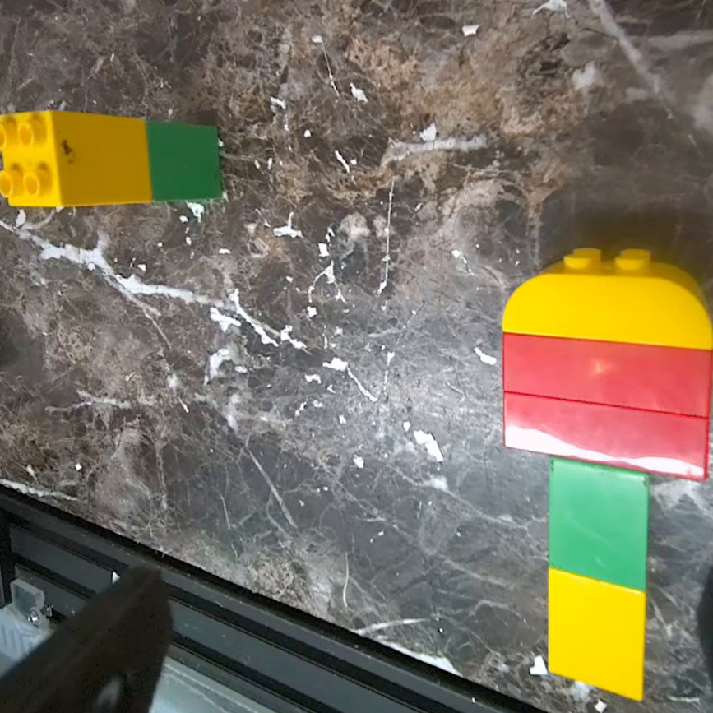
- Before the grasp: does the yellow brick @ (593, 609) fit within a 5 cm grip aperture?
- yes
